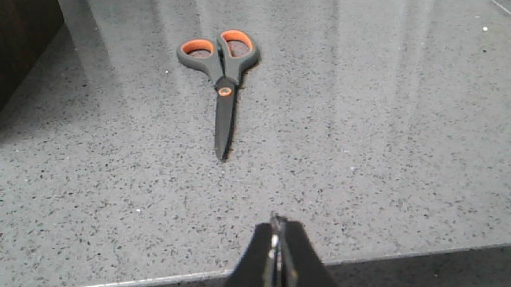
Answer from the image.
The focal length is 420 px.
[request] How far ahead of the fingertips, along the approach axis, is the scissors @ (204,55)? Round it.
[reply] 34 cm
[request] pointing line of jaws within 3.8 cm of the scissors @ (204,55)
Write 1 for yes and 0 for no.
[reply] 0
